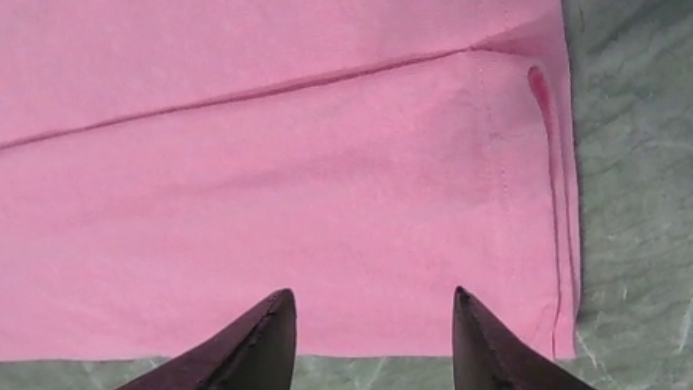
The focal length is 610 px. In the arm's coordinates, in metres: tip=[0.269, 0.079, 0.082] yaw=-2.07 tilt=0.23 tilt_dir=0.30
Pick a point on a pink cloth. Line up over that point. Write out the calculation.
Pink cloth: pixel (189, 88)
Going straight down, the gripper lands at: (414, 144)
Offset right in the picture ≈ -0.076 m
Offset up in the picture ≈ 0.014 m
Picture right, in the arm's axes = (cos(yaw), sin(yaw)) = (cos(-2.07), sin(-2.07)) = (-0.479, -0.878)
Picture up, in the arm's axes = (-sin(yaw), cos(yaw)) = (0.878, -0.479)
Move = offset right × picture right + offset up × picture up = -0.076 × (-0.479, -0.878) + 0.014 × (0.878, -0.479) = (0.049, 0.060) m
New position = tip + move = (0.269, 0.079) + (0.049, 0.060) = (0.318, 0.139) m
Length of the move = √(0.049² + 0.060²) = 0.077 m
Lined up to begin with (within 0.02 m)? 0.077 ≥ 0.02, so no
